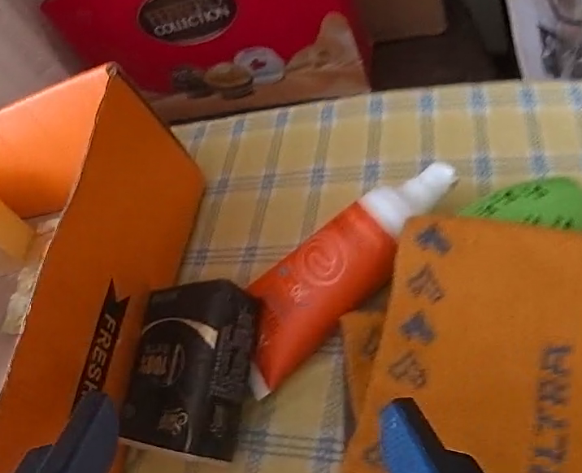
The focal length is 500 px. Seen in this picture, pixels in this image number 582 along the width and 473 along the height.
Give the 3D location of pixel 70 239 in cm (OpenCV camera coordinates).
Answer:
(-8.1, 0.0, 17.2)

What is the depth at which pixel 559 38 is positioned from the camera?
0.426m

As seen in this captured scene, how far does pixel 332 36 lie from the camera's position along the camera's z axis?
48.0cm

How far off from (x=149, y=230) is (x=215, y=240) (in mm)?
44

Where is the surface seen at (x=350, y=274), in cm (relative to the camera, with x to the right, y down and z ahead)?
(2.4, 1.5, 19.6)

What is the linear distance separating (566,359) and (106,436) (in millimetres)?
142

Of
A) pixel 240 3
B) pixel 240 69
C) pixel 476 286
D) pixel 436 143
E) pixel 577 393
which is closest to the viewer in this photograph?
pixel 577 393

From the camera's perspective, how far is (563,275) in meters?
0.159

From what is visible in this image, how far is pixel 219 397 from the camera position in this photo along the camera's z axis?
0.594ft

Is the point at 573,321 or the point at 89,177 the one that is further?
the point at 89,177

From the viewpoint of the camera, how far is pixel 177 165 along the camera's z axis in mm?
254

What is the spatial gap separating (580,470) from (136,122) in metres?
0.226

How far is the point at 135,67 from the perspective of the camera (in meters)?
0.542

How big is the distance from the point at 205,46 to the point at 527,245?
43.8 centimetres

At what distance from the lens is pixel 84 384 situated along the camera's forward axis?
17.3 cm

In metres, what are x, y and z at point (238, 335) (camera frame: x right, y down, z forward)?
(-0.021, 0.039, 0.194)

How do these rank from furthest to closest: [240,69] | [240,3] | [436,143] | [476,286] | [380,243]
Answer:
1. [240,69]
2. [240,3]
3. [436,143]
4. [380,243]
5. [476,286]

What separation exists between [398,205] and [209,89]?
0.421 metres

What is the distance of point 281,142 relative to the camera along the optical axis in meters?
0.284

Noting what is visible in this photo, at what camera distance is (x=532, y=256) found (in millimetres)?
165

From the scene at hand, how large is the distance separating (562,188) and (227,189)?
175mm

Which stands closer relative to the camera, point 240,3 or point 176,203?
point 176,203

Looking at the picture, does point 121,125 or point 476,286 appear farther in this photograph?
point 121,125
